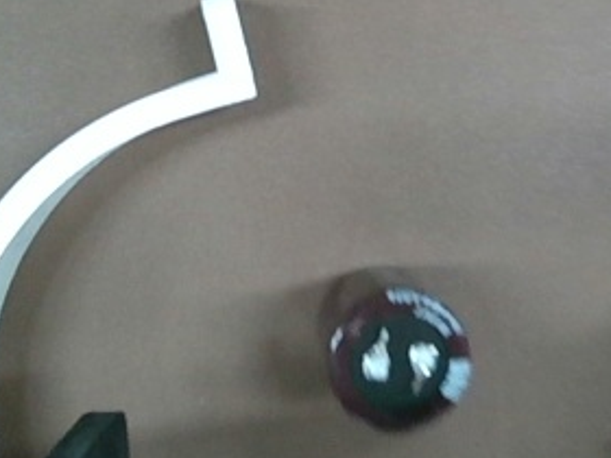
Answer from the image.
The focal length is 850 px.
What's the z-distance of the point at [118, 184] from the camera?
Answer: Close to 0.217 meters.
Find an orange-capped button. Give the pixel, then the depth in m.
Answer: I can't spot any orange-capped button.
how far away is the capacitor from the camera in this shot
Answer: Maybe 0.173 meters.
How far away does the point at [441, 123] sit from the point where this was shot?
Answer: Depth: 0.219 meters.
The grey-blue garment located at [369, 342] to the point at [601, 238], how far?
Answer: I don't see a grey-blue garment.
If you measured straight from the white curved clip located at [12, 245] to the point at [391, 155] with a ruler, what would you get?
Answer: Around 0.091 meters, point to point.
